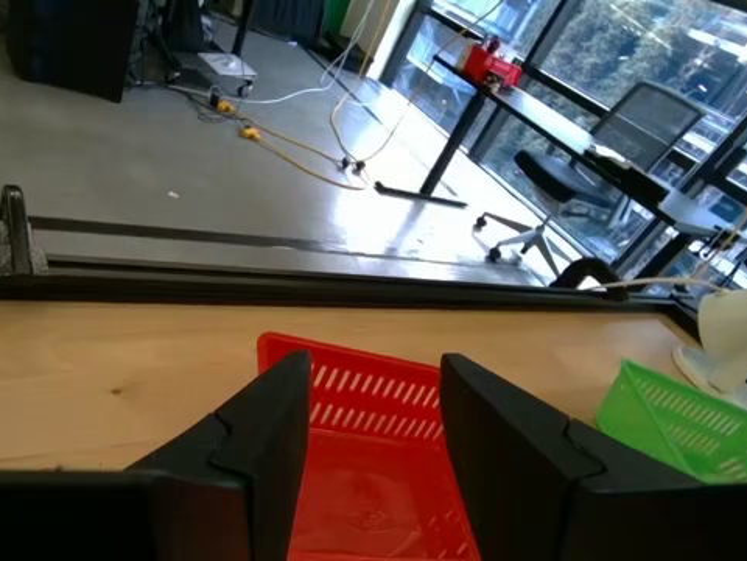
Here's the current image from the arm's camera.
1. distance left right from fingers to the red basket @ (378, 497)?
0.018 m to the right
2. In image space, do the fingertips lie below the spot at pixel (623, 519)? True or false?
false
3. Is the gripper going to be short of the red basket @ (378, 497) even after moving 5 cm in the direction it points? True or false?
true
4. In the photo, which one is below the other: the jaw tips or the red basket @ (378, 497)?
the red basket @ (378, 497)
